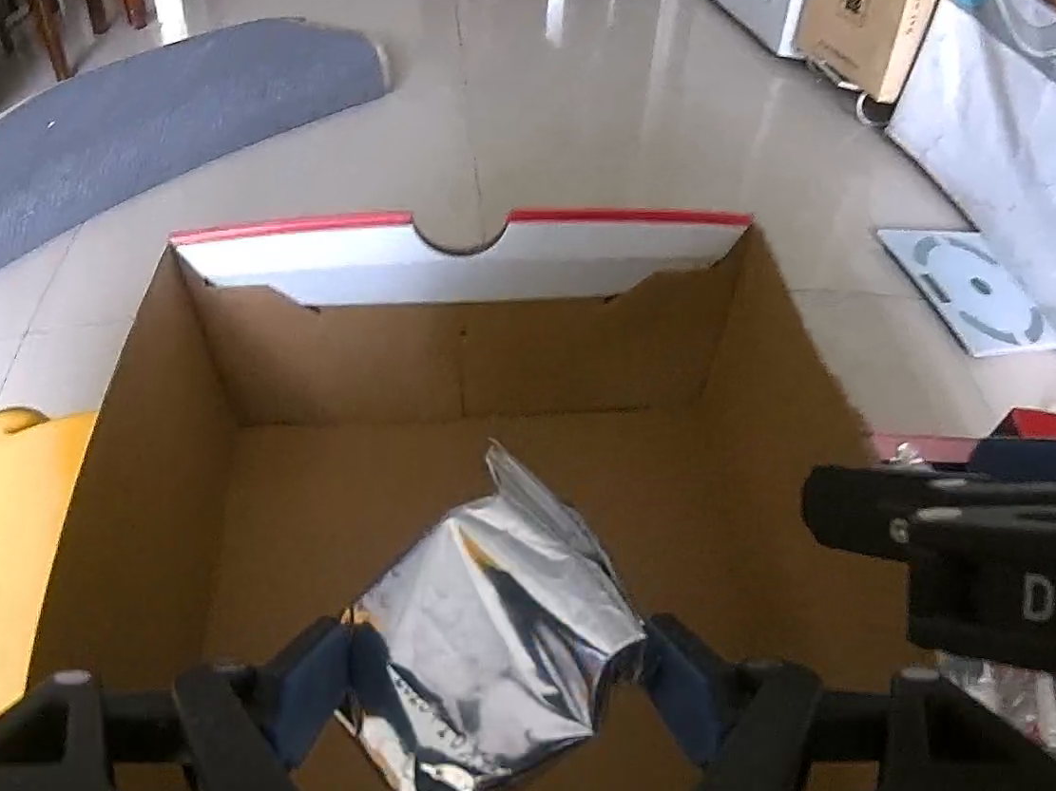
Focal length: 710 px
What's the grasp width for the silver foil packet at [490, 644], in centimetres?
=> Approximately 7 centimetres
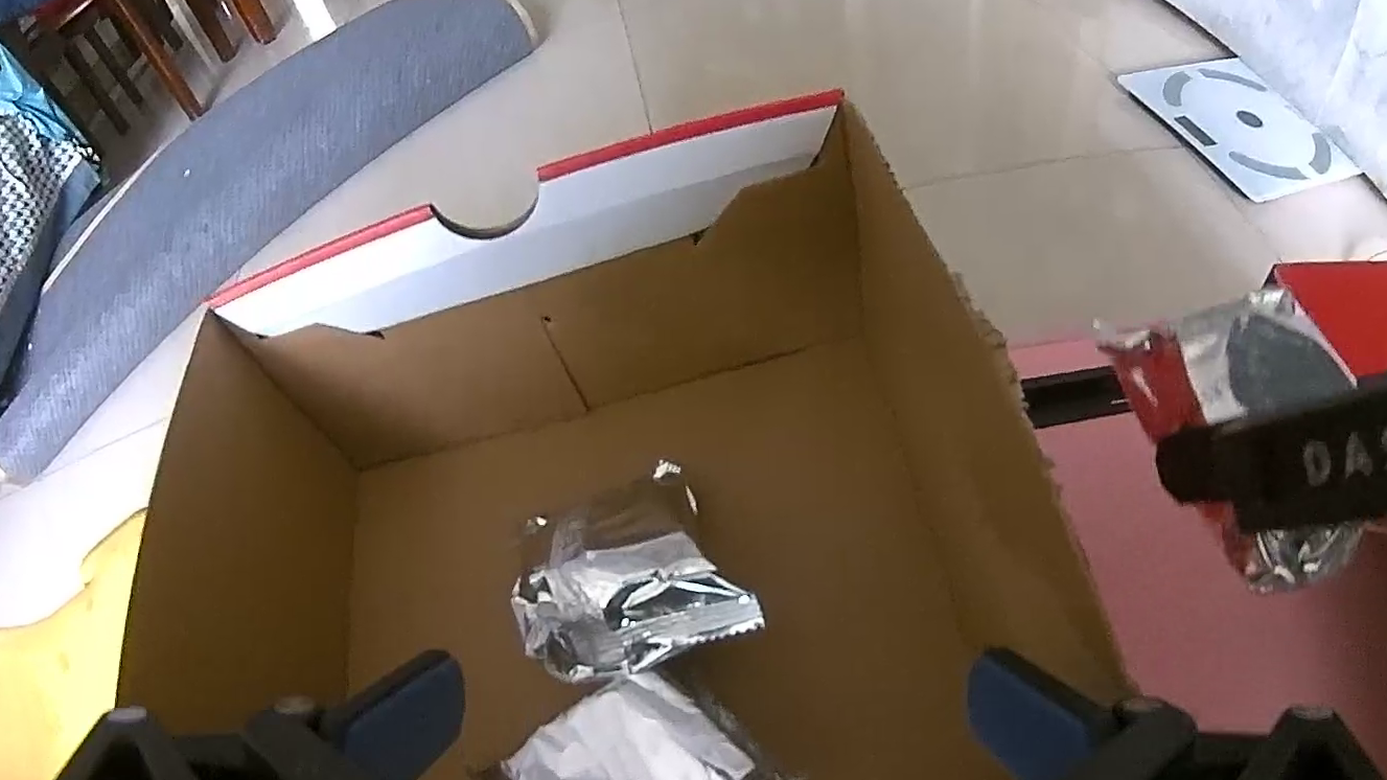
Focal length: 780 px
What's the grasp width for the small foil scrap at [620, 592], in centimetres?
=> Approximately 6 centimetres
